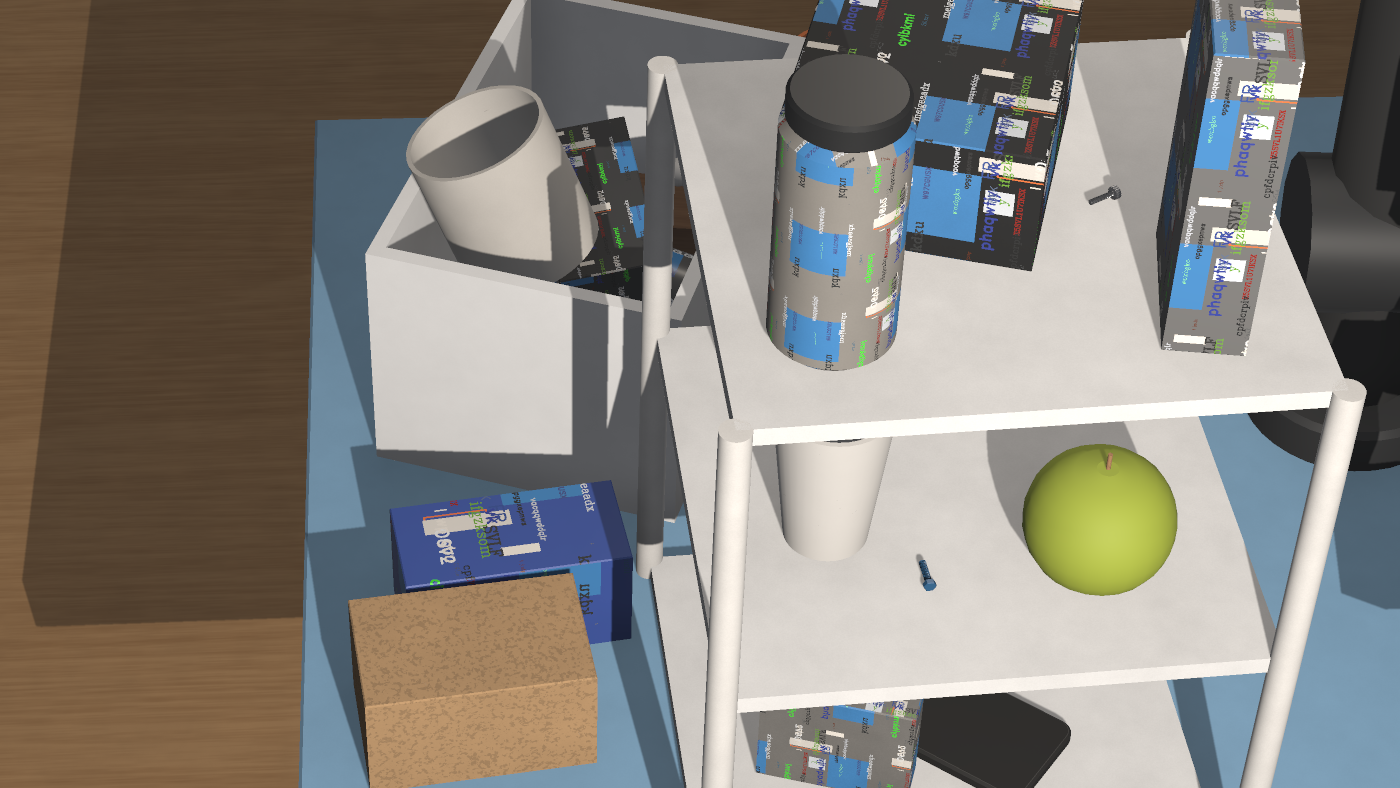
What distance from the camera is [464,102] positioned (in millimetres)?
1907

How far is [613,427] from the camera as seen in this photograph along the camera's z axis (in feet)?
6.182

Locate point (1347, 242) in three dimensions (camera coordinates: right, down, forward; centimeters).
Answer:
(39.9, -9.3, 187.5)

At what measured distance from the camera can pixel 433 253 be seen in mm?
1955

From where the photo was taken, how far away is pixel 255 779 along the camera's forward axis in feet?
9.188

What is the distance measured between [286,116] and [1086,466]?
2.103m

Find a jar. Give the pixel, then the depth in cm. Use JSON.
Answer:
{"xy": [840, 211], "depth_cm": 138.1}

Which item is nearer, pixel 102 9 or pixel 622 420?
pixel 622 420

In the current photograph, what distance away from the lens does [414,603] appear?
1.765 metres

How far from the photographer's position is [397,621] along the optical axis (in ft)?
5.754

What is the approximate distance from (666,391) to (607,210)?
26.6cm

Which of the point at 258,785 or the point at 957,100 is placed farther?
the point at 258,785

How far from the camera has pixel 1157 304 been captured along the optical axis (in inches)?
59.00

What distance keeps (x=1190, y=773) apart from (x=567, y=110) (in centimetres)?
65.7

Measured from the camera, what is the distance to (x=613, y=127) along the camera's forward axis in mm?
1994

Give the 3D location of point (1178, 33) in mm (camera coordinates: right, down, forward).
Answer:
(583, -440, 3711)

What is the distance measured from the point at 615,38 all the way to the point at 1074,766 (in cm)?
60.5

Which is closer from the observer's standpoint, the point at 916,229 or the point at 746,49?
the point at 916,229
